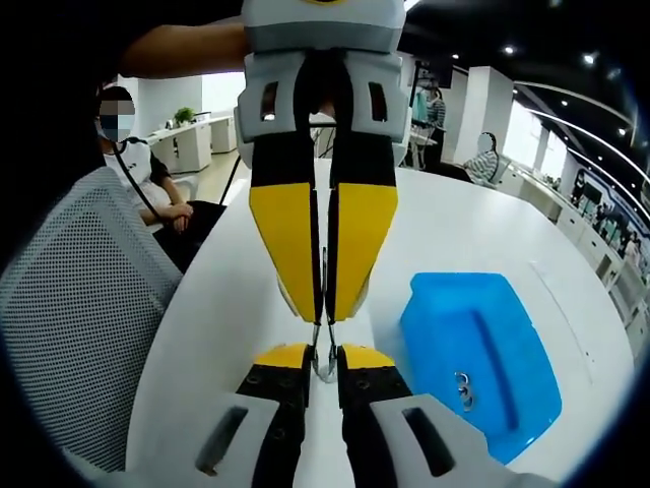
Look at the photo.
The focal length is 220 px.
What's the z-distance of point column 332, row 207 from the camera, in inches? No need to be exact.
3
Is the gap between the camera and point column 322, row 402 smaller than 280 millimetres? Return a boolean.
True
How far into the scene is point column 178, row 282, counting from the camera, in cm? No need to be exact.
20
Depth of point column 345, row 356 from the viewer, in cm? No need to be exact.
9
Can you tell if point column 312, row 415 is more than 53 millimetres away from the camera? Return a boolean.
True
